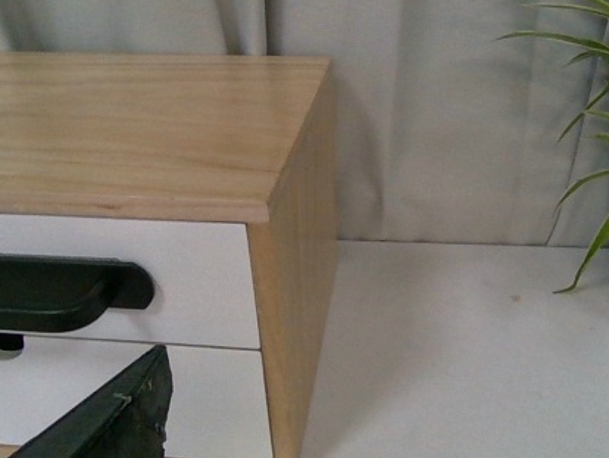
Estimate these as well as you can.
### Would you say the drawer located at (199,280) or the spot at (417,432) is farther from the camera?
spot at (417,432)

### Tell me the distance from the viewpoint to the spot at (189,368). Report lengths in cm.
33.9

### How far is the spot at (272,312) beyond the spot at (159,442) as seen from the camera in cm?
20.7

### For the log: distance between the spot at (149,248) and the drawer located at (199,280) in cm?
2.9

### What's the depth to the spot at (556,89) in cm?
50.8

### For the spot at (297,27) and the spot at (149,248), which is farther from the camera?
spot at (297,27)

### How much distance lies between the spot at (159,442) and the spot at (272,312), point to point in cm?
20.7

